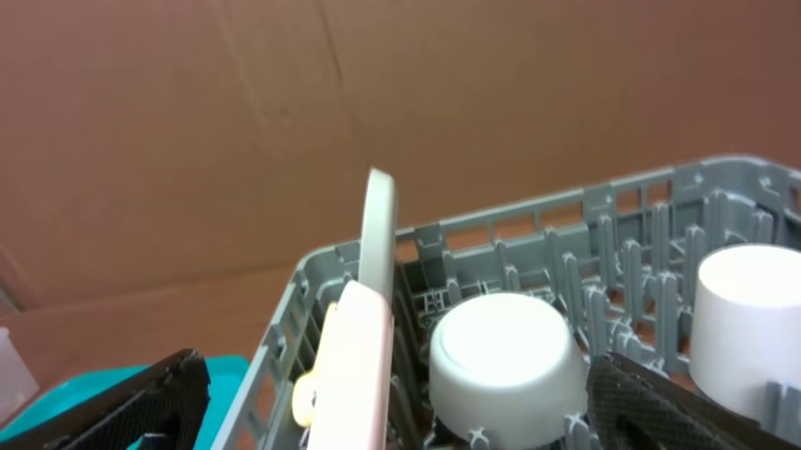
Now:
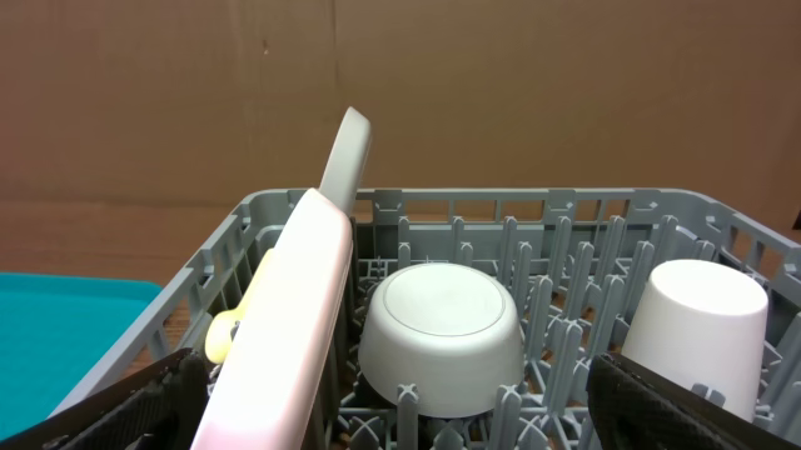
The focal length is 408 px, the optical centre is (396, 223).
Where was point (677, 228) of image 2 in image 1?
[731, 197]
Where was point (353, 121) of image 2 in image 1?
[378, 184]
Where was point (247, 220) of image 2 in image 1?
[305, 283]
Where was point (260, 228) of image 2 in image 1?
[318, 286]
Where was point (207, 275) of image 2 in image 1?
[281, 346]
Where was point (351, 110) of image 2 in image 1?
[374, 171]
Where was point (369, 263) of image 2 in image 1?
[425, 297]
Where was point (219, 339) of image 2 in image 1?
[303, 404]
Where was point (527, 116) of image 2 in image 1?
[547, 117]
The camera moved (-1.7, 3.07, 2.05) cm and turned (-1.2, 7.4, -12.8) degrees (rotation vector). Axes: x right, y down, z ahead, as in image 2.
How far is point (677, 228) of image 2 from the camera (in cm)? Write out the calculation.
In image 1: (731, 197)
Lens distortion: small
Corrected for the turn = (731, 197) rotated by (1.2, -7.4, 12.8) degrees = (650, 254)
Shift in x = 650 - 677 = -27 px
Pixels from centre = 650 - 396 = 254 px
Depth = (focal length * move right - pixels from centre * move ahead) / shift = (408 * (-1.7) - 254 * 2.05) / (-27) = (-693.6 - 520.7) / (-27) = -1214.3 / (-27) = 45.0 cm
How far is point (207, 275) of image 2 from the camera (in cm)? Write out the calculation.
In image 1: (281, 346)
Lens distortion: small
Corrected for the turn = (281, 346) rotated by (1.2, -7.4, 12.8) degrees = (198, 307)
Shift in y = 307 - 275 = 32 px
Pixels from centre = 307 - 223 = 84 px
Depth = (focal length * move down - pixels from centre * move ahead) / shift = (408 * 3.07 - 84 * 2.05) / 32 = (1252.56 - 172.2) / 32 = 1080.36 / 32 = 33.8 cm
